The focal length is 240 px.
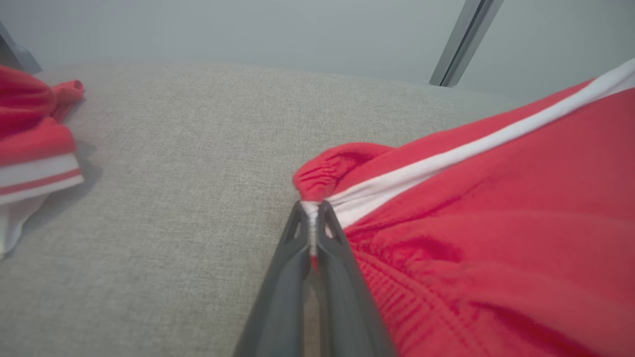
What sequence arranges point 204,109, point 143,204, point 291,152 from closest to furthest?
point 143,204 → point 291,152 → point 204,109

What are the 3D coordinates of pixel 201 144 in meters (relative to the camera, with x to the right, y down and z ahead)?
(-0.078, -0.019, 0.164)

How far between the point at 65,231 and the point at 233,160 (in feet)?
0.295

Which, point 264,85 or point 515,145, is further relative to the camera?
point 264,85

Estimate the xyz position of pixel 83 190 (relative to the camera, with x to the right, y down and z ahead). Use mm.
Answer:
(-130, 10, 131)

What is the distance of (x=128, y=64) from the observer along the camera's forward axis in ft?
0.812

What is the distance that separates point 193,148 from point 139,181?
0.037m

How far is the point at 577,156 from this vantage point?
138 millimetres

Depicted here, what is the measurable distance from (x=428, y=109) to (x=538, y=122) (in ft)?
0.309

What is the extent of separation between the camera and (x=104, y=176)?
139 millimetres

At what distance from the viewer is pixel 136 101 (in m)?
0.195

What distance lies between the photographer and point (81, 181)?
4.93 inches

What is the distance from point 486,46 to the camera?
19.48 inches

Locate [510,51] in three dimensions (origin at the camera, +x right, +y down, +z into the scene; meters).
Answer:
(0.406, -0.254, 0.498)

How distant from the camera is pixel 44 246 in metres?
0.109

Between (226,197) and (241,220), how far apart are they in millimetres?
18

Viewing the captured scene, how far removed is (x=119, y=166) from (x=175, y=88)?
103mm

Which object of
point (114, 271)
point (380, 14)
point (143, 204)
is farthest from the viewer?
point (380, 14)

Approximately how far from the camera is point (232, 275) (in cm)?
11.0

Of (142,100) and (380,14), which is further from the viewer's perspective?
(380,14)

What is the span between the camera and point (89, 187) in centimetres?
13.3

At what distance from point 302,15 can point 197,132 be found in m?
0.400
